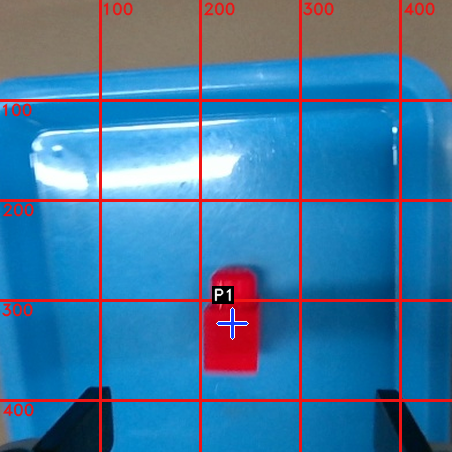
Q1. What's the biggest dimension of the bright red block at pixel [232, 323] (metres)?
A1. 0.060 m.

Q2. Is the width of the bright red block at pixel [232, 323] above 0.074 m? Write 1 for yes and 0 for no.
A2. 0

